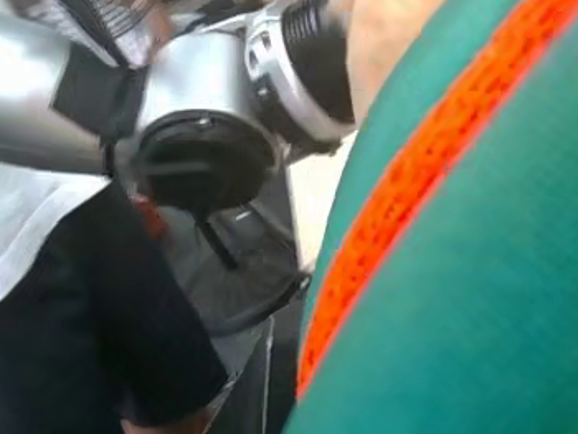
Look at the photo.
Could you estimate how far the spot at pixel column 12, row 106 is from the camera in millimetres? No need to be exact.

Its depth is about 286 millimeters.

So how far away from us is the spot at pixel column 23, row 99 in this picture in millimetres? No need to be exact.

Close to 286 millimeters.

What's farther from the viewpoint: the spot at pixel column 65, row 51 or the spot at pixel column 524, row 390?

Looks like the spot at pixel column 65, row 51.

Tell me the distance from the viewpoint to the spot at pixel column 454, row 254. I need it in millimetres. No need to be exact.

Looks like 51 millimeters.

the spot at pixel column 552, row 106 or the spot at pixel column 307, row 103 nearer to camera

The spot at pixel column 552, row 106 is closer.

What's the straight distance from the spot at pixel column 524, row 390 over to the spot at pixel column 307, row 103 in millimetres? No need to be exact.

The distance is about 237 millimeters.

